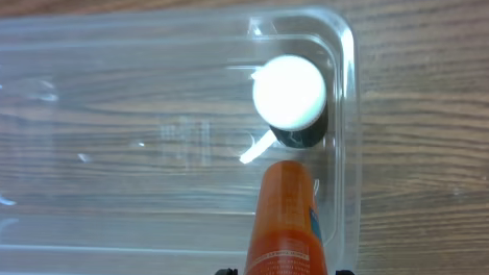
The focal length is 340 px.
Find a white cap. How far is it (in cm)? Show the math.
Position in the image: (289, 84)
Edges: (289, 55), (289, 130)
Size in pixels = 130 − 55 = 75 px
Actual size ≈ 2.9 cm
Depth = focal length × actual size ÷ size in pixels = 340 × 2.9 ÷ 75 = 13.1 cm
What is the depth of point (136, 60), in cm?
25.7
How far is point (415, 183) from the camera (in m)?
0.244
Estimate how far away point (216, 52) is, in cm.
24.9
